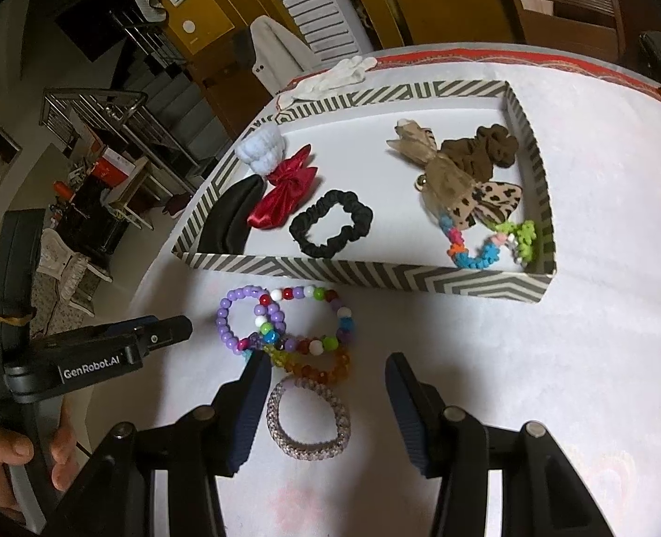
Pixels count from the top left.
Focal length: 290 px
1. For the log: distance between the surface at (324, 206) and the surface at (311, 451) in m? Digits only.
0.19
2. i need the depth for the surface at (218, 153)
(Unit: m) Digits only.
2.16
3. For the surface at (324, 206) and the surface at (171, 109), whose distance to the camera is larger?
surface at (171, 109)
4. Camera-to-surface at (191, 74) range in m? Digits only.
0.88
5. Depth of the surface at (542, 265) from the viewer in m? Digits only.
0.13
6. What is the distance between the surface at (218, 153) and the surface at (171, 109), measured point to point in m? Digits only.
0.85
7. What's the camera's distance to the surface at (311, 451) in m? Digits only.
0.15
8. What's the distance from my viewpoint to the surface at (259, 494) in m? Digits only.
0.15
